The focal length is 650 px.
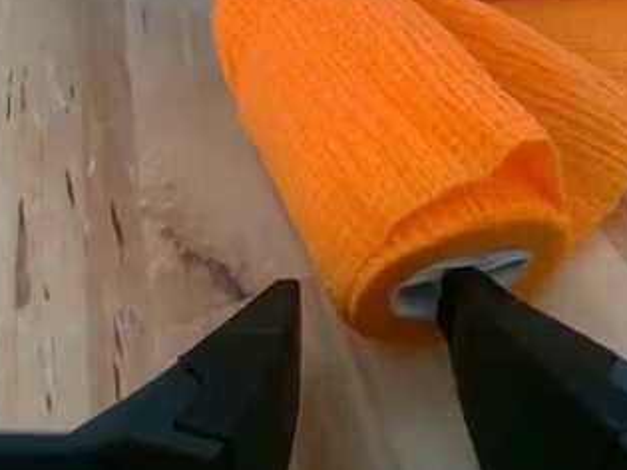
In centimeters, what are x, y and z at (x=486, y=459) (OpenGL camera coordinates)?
(2.5, -3.2, -9.3)

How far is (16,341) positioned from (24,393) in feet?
0.04

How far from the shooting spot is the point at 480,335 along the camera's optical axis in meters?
0.09

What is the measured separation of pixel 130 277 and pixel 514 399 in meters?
0.09

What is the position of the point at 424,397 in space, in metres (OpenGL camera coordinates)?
(0.018, -0.027, -0.108)

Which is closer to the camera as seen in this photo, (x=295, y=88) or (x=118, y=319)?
(x=295, y=88)

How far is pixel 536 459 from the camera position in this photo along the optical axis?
0.08 meters

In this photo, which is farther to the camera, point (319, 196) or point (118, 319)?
point (118, 319)

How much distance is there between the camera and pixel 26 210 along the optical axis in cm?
16.2

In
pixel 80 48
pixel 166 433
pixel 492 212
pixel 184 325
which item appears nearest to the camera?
pixel 166 433

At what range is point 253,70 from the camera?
0.12m

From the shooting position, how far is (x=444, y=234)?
90 mm

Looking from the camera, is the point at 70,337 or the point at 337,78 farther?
the point at 70,337

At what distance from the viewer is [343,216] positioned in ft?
0.32

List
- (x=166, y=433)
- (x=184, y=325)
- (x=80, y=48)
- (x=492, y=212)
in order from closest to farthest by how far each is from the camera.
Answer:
1. (x=166, y=433)
2. (x=492, y=212)
3. (x=184, y=325)
4. (x=80, y=48)

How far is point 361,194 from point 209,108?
8.7 cm

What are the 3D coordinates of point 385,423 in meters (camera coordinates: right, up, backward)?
(0.012, -0.030, -0.107)

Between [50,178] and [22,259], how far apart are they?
2.6 centimetres

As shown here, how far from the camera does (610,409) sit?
2.43 inches

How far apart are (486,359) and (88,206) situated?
0.11m

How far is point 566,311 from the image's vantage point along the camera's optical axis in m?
0.11

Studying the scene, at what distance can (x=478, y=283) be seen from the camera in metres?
0.10
